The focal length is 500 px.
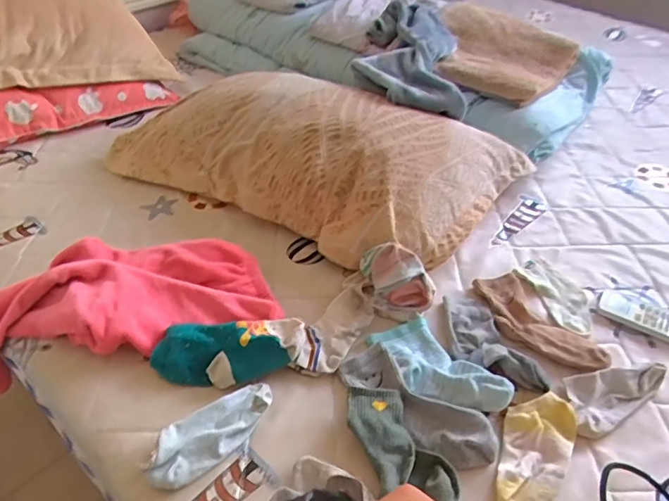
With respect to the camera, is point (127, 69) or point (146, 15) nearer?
point (127, 69)

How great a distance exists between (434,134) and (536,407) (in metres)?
0.474

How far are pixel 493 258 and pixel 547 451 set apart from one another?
333 millimetres

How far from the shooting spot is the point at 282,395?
26.00 inches

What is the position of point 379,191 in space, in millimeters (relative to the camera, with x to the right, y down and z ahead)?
(69, -92, 772)

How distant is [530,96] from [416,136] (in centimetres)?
32.5

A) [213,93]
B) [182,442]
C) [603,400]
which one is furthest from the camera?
[213,93]

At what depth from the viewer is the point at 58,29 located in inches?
42.27

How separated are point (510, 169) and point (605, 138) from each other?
0.397m

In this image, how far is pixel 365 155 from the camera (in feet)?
2.632

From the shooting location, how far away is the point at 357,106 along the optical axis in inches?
34.68

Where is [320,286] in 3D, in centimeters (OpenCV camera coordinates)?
(-2.3, 5.8, 80.8)

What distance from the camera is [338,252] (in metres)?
0.797

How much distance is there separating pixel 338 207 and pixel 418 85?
0.305m

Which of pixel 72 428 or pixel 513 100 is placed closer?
pixel 72 428

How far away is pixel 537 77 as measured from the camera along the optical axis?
1.076 meters

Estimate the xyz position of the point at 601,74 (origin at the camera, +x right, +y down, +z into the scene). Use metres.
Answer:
(0.663, -0.437, 1.234)

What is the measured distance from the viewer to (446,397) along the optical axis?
25.05 inches

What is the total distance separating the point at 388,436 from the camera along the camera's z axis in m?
0.594

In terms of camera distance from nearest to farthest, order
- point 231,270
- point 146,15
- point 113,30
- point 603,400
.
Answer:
point 603,400 < point 231,270 < point 113,30 < point 146,15

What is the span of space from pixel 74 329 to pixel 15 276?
0.684ft

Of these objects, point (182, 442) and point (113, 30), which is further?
point (113, 30)

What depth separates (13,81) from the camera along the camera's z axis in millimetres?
1020
